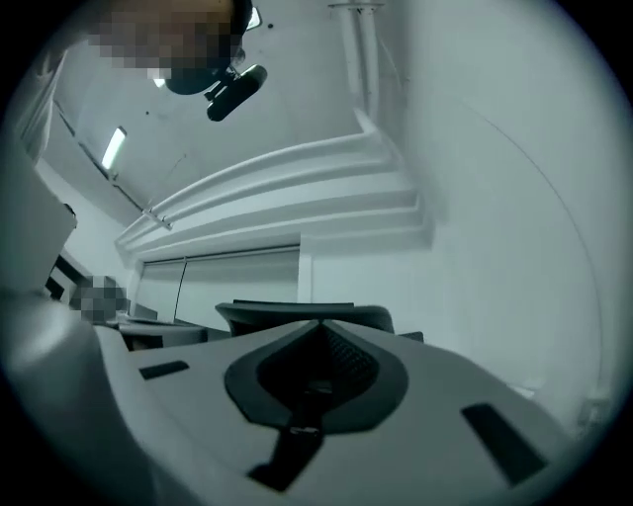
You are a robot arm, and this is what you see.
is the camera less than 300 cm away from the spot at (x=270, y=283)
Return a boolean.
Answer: True
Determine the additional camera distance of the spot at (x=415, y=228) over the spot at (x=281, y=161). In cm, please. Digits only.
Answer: 21.0
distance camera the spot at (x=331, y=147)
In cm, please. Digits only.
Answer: 76.0
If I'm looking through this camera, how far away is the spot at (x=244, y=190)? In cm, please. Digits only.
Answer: 103.6
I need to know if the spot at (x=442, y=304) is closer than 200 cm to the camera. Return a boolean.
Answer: True
